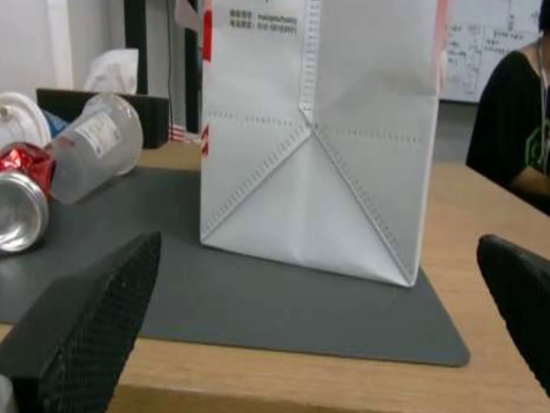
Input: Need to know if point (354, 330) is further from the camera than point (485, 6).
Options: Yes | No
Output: No
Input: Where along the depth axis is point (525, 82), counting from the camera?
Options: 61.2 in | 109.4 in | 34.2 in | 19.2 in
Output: 61.2 in
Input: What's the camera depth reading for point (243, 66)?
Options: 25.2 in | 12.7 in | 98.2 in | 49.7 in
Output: 12.7 in
